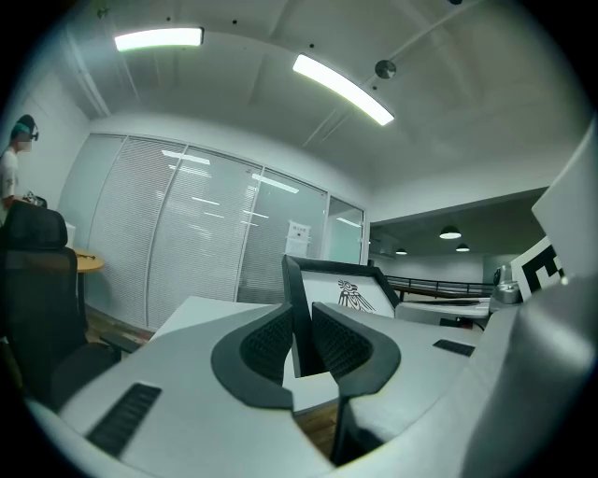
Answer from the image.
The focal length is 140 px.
The depth of the point at (378, 261) is 739 centimetres.
Ranking the point at (228, 141) and the point at (177, 271) by depth, the farther comes out as the point at (228, 141).
A straight line from the point at (177, 271) to the point at (247, 229) would be 101 centimetres long.
